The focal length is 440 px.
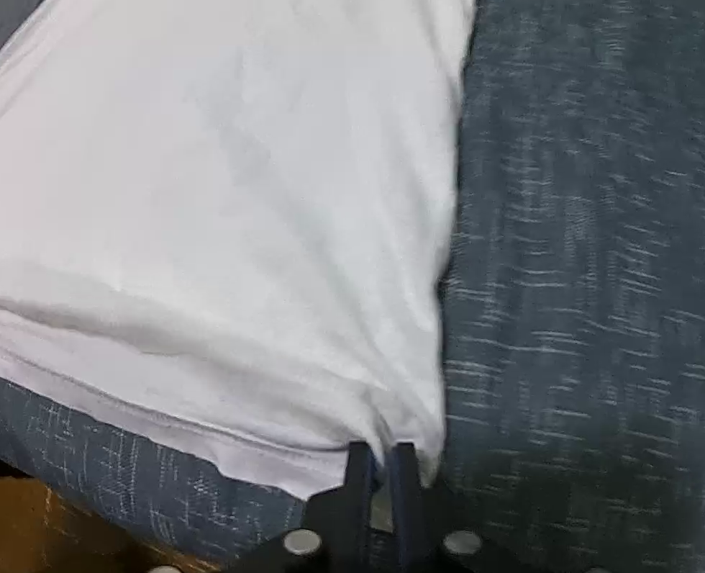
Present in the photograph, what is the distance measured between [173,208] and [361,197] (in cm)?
8.0

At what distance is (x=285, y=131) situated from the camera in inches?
7.26

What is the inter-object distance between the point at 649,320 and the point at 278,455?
133mm

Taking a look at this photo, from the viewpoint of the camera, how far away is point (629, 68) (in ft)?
0.605

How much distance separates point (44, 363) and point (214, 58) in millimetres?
178

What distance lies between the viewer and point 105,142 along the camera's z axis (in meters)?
0.207

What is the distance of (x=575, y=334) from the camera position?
13.1 cm

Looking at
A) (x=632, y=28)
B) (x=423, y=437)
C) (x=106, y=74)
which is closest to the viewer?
(x=423, y=437)

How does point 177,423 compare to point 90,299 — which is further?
point 90,299

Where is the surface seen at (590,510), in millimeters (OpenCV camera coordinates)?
(72, 66, 106)

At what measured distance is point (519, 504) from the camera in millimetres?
113

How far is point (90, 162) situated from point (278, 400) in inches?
6.91

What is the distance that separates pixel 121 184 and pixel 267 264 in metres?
0.101

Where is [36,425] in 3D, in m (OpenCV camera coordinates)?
(-0.145, 0.056, 0.155)

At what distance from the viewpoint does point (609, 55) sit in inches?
7.48

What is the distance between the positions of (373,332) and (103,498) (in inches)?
5.09

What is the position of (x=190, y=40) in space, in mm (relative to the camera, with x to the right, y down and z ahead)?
(-101, -155, 231)

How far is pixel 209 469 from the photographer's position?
137 mm

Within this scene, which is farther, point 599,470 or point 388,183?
point 388,183

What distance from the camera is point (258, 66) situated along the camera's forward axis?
0.206 m

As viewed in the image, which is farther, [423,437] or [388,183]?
[388,183]

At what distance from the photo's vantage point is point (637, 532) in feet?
0.325

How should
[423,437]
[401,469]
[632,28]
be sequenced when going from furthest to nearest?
[632,28], [423,437], [401,469]
